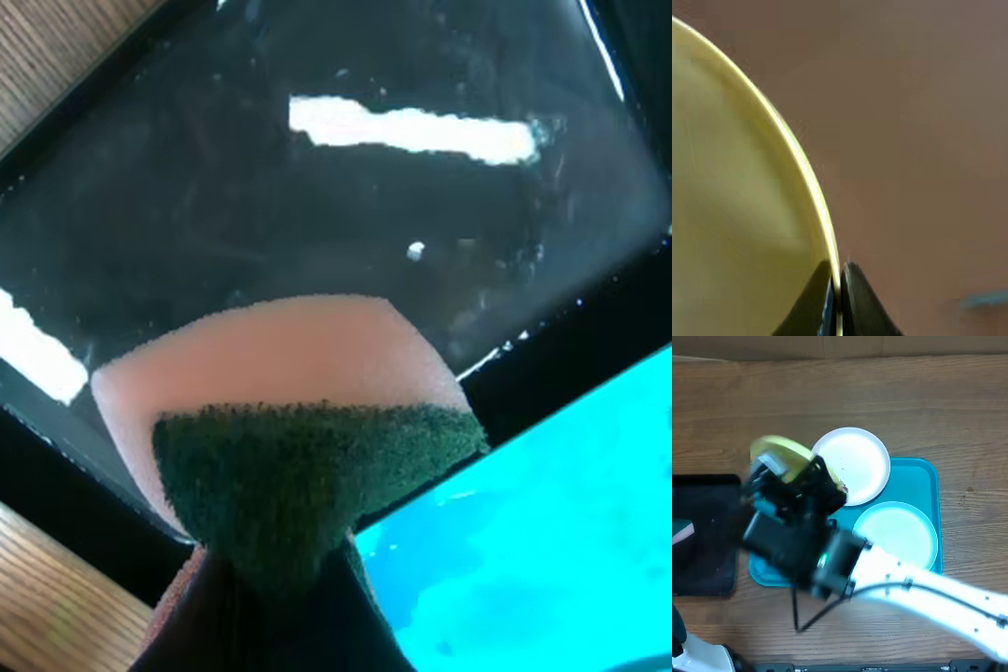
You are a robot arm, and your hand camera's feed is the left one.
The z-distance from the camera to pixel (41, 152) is 18.8 cm.
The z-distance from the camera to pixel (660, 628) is 37.0 cm.
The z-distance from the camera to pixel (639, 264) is 24.8 cm.
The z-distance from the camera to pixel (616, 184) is 23.3 cm.
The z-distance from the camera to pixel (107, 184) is 20.1 cm.
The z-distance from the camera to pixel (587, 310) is 25.2 cm.
